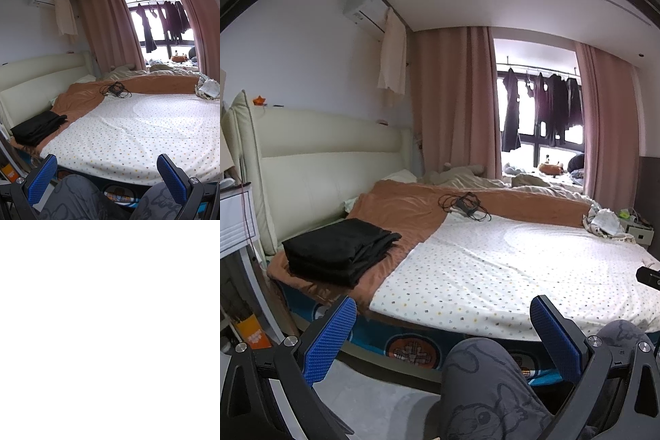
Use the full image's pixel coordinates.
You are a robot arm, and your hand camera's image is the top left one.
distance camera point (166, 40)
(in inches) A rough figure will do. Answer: about 81 inches
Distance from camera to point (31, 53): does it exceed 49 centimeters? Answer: yes
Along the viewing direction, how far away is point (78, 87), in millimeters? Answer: about 1345 millimeters
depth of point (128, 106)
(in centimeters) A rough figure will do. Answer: about 84 centimeters
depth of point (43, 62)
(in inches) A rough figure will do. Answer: about 45 inches
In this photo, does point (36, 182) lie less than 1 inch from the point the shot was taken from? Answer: no
